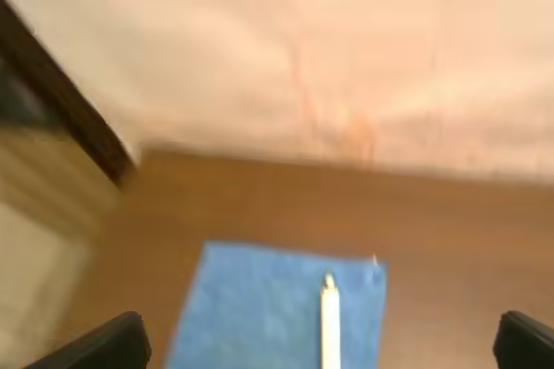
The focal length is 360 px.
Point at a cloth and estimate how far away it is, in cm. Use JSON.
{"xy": [244, 357], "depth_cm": 48.4}
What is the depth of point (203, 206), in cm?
58.7
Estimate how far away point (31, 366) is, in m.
0.07
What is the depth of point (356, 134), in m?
0.58
